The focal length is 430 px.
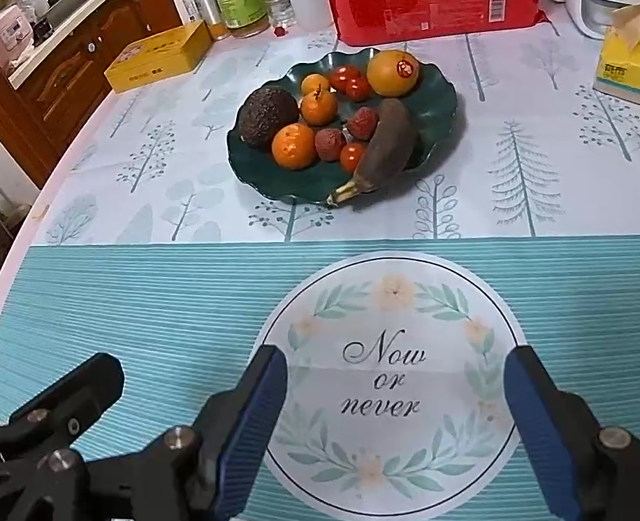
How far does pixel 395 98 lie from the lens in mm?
438

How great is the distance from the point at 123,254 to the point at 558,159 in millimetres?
453

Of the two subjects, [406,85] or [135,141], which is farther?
[135,141]

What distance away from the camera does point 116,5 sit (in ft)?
4.854

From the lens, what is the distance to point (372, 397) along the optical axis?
282 millimetres

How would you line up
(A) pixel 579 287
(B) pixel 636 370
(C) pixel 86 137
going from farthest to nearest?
(C) pixel 86 137 > (A) pixel 579 287 > (B) pixel 636 370

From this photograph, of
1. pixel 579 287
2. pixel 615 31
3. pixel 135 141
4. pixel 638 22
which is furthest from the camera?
pixel 135 141

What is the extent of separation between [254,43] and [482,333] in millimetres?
576

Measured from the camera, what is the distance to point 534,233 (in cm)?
31.3

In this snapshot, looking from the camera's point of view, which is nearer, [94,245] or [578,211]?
[578,211]

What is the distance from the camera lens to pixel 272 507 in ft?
0.845

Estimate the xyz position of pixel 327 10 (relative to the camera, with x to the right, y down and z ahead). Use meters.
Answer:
(-0.002, -0.382, 0.580)

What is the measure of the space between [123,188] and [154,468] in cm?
48.8

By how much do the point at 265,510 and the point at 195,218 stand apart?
0.285m

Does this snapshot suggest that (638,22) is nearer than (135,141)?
Yes

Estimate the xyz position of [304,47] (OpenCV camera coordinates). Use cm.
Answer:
(-3.2, -31.1, 57.5)

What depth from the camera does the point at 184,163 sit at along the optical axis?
0.487 m

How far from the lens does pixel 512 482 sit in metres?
0.223

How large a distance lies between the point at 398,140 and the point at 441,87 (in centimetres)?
12.7

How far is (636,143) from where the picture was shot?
12.94 inches

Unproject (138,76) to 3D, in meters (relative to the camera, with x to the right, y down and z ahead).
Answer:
(-0.327, -0.308, 0.647)

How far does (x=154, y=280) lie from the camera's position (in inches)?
15.65

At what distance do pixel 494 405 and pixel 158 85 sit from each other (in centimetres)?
67.1
